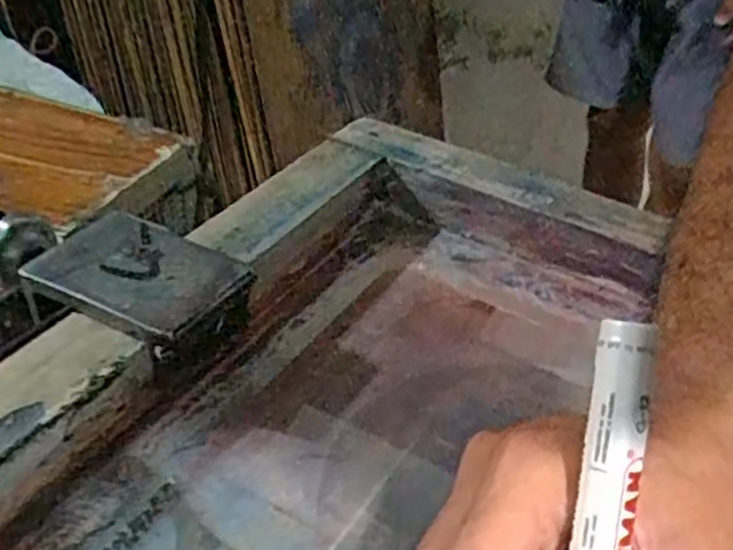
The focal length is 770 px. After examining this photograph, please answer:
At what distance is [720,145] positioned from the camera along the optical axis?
32.9 centimetres

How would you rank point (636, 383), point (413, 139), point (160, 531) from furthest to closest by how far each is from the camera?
1. point (413, 139)
2. point (160, 531)
3. point (636, 383)

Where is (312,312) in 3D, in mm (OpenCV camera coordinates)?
(-25, 18, 362)

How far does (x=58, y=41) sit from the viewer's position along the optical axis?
1361 millimetres

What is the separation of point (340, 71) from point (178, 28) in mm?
320

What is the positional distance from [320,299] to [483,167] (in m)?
0.12

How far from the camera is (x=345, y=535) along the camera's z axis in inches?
10.62

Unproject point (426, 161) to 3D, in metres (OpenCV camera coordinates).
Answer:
(0.033, -0.061, 0.415)

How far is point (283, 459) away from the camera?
29.6 centimetres

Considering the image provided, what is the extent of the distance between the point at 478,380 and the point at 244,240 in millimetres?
122

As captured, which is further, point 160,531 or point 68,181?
point 68,181

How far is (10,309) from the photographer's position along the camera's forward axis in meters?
0.41

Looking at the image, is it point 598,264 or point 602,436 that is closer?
point 602,436

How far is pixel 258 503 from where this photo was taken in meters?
0.28

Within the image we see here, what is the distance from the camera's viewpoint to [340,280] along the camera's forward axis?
382mm

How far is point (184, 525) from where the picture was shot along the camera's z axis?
270 millimetres

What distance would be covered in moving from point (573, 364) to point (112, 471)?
7.81 inches

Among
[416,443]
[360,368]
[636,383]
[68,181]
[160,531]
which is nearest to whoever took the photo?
[636,383]

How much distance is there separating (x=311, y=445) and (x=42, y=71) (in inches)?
46.27

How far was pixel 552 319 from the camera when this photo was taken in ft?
1.22

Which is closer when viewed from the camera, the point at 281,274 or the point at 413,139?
the point at 281,274

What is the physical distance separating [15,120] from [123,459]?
70.8cm

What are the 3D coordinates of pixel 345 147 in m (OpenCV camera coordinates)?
(-0.012, -0.070, 0.421)
